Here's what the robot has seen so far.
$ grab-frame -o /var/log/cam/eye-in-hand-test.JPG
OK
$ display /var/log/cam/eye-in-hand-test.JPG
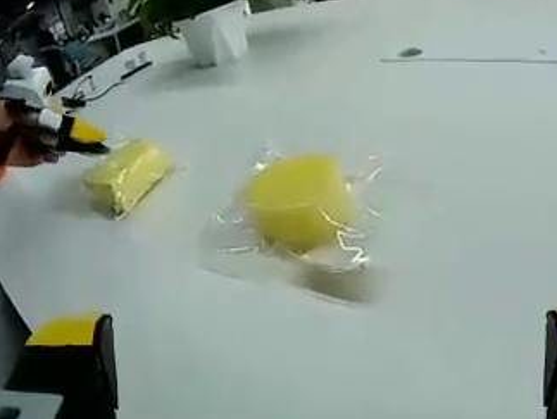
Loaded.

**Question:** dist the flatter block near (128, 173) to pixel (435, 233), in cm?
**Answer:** about 32.5 centimetres

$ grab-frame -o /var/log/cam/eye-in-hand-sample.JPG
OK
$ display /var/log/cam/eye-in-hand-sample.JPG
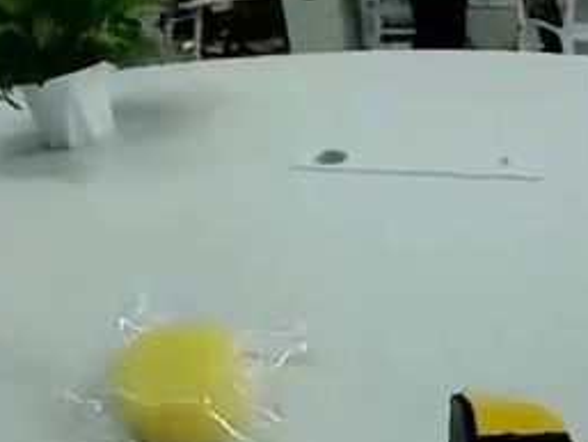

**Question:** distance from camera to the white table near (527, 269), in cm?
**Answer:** about 37.2 centimetres

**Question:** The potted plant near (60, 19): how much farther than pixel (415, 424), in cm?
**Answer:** about 35.9 centimetres

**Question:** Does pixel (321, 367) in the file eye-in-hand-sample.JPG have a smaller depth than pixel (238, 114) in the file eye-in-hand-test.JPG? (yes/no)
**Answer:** yes

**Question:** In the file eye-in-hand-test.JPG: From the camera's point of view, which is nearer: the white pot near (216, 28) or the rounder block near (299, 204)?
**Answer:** the rounder block

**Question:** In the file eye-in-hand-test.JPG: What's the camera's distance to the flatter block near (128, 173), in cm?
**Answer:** about 39.1 centimetres

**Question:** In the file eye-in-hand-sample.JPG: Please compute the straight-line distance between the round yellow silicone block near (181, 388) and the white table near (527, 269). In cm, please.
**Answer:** about 28.9 centimetres

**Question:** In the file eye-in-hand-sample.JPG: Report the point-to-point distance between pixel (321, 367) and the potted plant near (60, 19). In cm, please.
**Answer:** about 63.0 centimetres

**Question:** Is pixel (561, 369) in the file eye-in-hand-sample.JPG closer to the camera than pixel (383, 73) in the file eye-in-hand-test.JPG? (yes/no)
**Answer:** yes

